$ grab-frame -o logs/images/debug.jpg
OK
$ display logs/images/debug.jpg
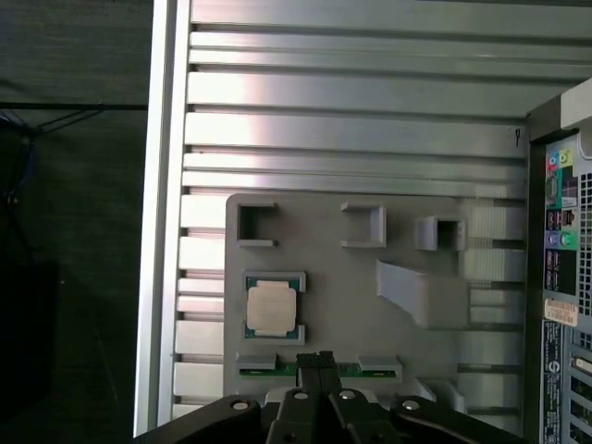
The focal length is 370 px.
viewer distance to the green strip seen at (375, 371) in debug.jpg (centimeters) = 32.1
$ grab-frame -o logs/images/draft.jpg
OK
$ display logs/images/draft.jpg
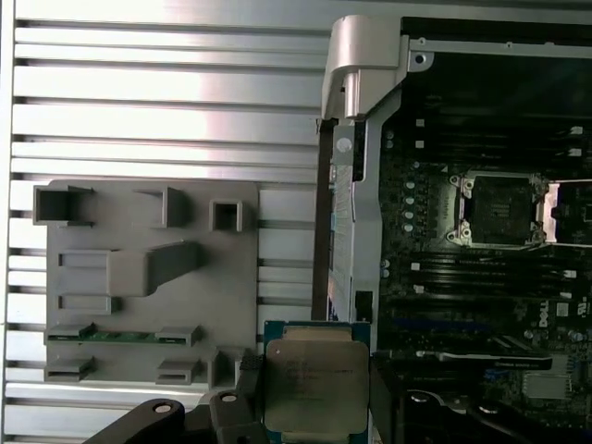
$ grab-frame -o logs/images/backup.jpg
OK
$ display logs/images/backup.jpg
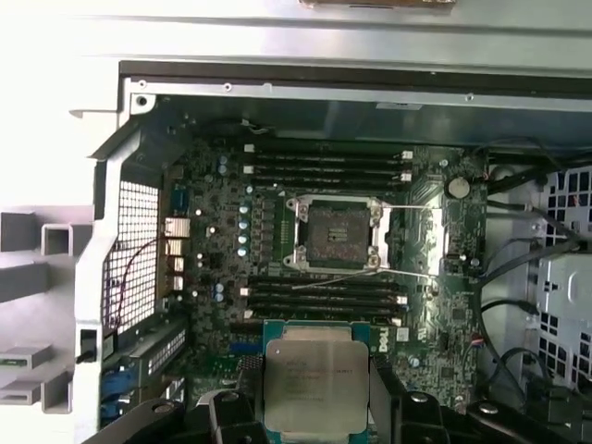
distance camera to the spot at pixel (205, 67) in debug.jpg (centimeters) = 35.7
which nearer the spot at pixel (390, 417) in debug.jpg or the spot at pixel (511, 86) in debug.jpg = spot at pixel (390, 417) in debug.jpg
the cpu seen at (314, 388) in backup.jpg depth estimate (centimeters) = 15.0
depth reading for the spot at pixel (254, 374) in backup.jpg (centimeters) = 13.8
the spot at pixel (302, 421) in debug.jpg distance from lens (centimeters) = 9.3
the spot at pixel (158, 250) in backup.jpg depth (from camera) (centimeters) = 32.7
